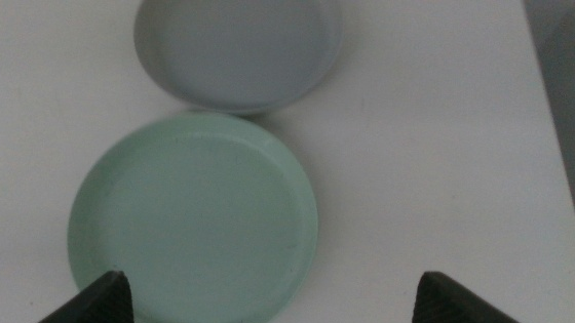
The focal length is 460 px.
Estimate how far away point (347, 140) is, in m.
0.390
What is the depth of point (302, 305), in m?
0.342
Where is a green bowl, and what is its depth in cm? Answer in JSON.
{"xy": [195, 210], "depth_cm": 36.9}
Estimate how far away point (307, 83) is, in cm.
40.9
